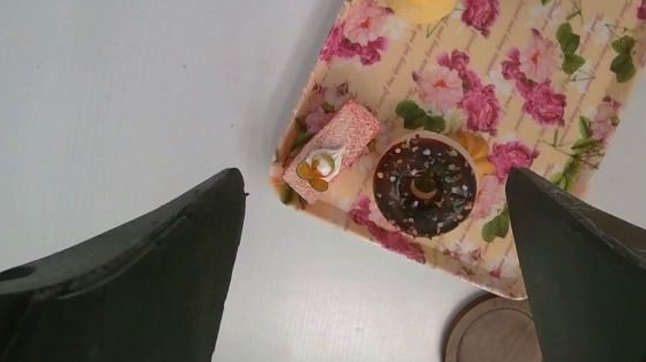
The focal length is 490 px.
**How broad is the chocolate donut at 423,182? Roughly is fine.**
6 cm

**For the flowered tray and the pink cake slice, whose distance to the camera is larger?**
The flowered tray

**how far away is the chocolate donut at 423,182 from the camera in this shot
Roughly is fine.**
31 cm

